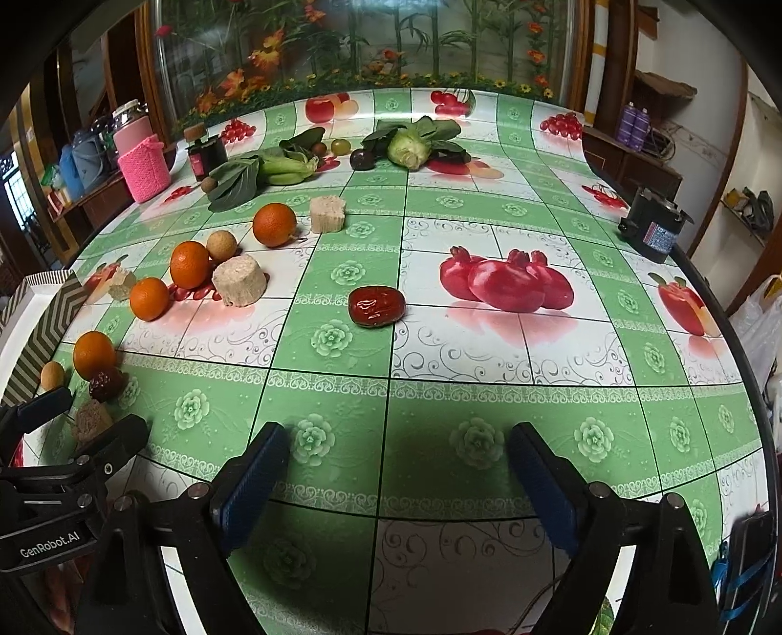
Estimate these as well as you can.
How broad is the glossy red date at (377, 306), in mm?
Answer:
28 mm
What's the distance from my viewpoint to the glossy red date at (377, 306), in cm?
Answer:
Looks like 14.1 cm.
